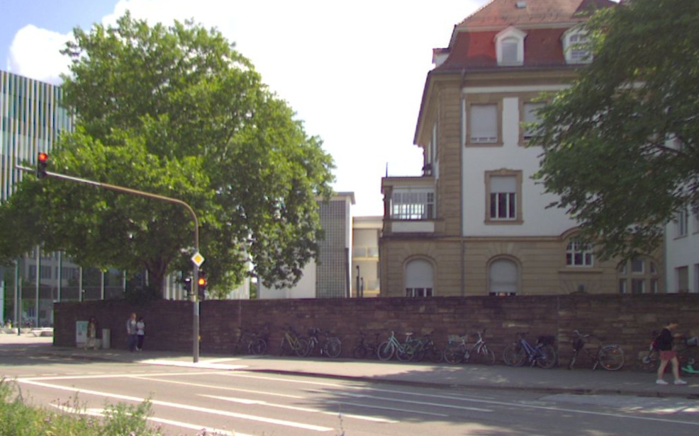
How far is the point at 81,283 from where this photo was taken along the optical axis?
245 ft

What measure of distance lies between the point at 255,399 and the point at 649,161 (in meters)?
12.1

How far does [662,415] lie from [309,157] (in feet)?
74.4

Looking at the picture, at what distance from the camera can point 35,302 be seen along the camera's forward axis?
74.4 meters

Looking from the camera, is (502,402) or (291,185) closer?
(502,402)

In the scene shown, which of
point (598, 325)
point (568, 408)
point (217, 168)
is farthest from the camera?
point (217, 168)

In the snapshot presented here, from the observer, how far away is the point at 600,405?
15184mm

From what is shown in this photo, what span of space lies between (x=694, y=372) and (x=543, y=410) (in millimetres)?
8290

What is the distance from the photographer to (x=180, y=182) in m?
26.3

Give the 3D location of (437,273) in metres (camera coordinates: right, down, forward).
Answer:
(4.92, 3.10, 40.45)

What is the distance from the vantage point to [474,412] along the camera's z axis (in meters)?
12.7

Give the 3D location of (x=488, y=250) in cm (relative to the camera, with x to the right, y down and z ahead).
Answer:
(768, 183, 4038)

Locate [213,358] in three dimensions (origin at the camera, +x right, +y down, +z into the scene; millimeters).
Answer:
(-5598, 5585, 28209)

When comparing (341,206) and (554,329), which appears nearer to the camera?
(554,329)

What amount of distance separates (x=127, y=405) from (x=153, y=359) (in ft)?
57.5

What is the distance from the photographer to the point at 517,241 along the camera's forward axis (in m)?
40.3

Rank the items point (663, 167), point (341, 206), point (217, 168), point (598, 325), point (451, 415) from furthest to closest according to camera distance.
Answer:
point (341, 206) → point (217, 168) → point (598, 325) → point (663, 167) → point (451, 415)

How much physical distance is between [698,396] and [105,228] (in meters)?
22.0

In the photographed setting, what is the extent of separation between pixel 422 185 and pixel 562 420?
1366 inches

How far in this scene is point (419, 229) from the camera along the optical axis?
134 feet

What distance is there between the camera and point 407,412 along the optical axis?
39.8 ft

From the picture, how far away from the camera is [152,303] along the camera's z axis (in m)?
32.3

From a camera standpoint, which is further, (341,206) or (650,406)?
(341,206)
